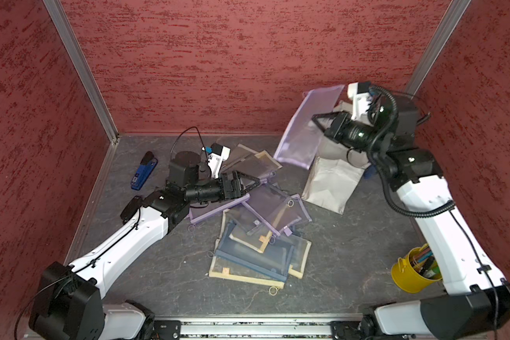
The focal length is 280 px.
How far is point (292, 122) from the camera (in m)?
0.751
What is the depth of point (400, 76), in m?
1.044
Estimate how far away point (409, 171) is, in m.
0.491
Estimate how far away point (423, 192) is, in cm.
47.0
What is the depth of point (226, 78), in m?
1.041
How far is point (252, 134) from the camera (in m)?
1.284
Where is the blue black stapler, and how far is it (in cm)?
(148, 161), 108.1 cm
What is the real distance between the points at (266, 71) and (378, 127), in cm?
56.6
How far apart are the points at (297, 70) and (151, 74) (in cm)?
52.8
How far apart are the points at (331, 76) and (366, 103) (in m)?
0.456
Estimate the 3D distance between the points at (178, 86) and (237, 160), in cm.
35.7
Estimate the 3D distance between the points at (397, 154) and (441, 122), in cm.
58.2
